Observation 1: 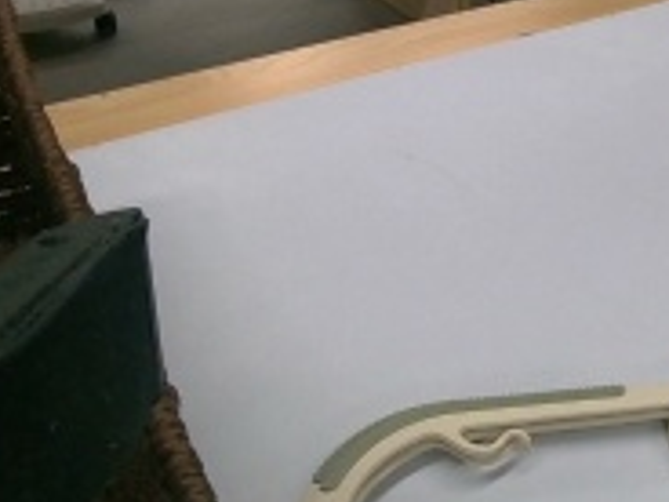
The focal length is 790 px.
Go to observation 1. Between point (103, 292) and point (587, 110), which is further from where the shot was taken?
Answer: point (587, 110)
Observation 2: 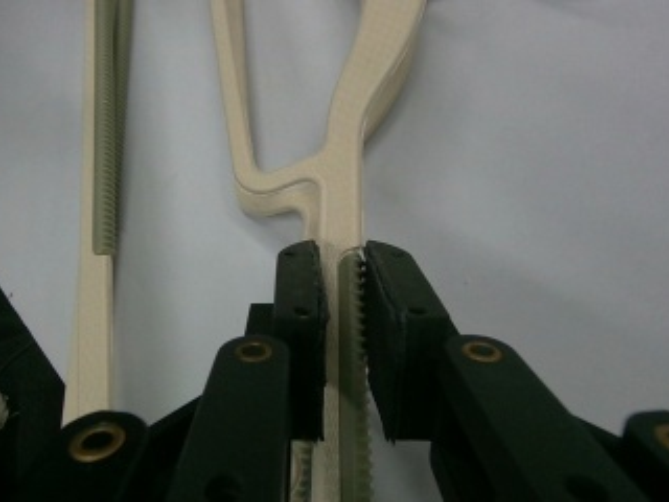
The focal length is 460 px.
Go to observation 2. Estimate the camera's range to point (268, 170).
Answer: 15.2 cm
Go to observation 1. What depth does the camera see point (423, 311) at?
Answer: 35.6 cm
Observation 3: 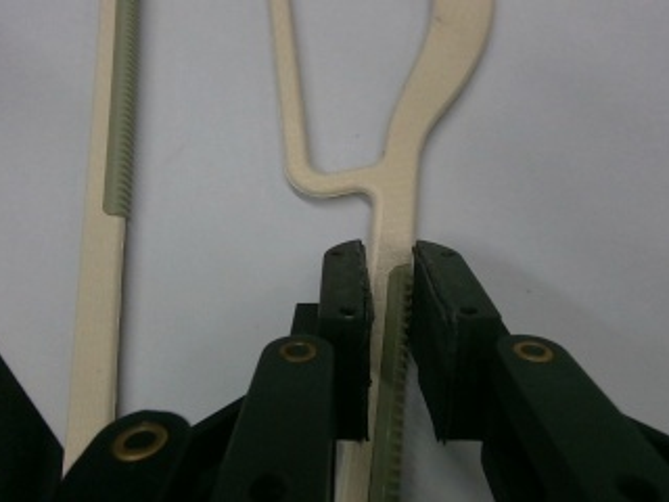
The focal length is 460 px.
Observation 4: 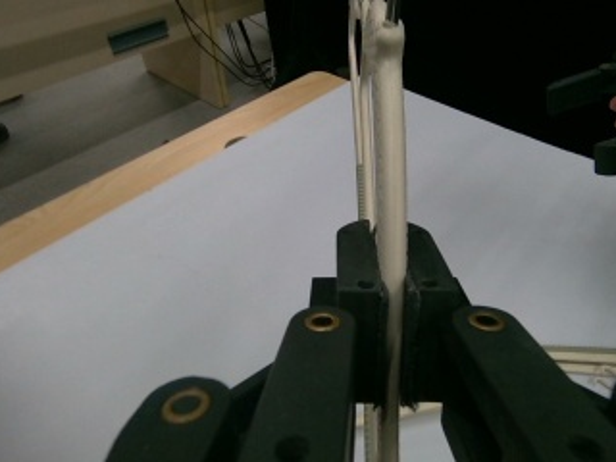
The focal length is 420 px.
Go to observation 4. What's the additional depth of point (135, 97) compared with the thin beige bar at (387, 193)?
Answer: 181.5 cm
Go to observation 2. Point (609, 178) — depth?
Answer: 13.3 cm
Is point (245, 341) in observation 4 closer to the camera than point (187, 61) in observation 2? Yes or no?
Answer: no
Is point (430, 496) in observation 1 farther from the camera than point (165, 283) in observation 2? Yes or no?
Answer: yes
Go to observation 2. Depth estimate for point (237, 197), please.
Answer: 15.1 cm
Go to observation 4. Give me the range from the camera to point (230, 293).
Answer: 38.3 cm
